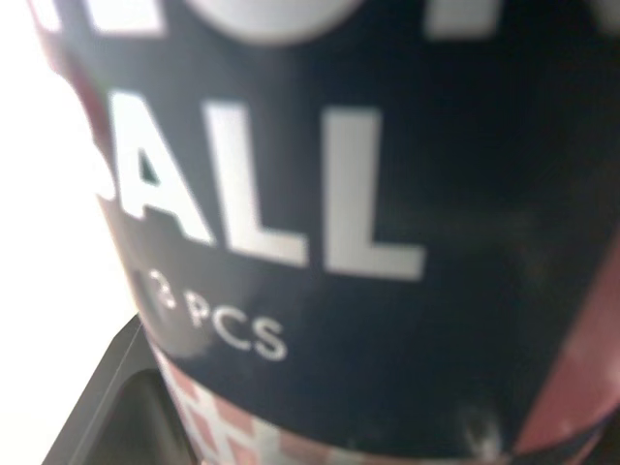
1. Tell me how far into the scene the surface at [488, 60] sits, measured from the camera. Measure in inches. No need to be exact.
2 inches.
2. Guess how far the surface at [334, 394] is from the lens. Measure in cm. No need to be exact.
7 centimetres.
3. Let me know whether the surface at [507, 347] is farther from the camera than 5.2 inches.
No.
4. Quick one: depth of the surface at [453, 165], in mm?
49 millimetres.
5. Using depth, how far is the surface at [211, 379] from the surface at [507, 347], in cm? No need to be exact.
6 centimetres.
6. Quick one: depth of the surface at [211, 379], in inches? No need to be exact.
3 inches.
